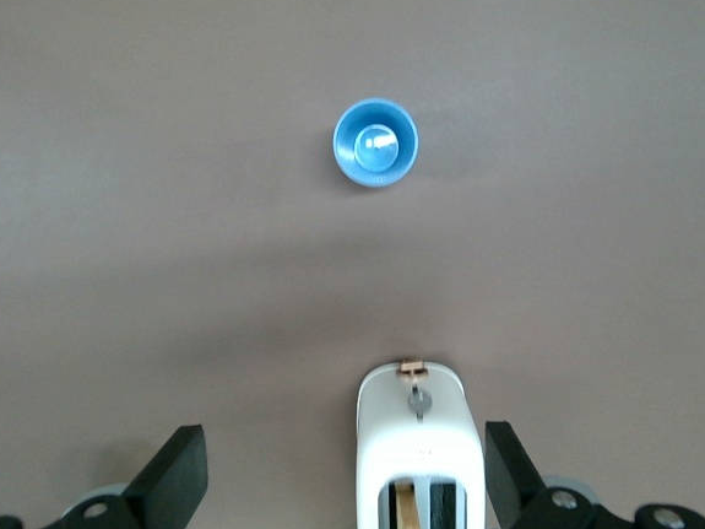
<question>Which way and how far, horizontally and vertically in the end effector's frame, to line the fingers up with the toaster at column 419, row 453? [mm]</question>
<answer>Right by 57 mm and down by 171 mm.</answer>
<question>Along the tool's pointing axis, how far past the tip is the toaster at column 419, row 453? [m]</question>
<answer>About 0.293 m.</answer>
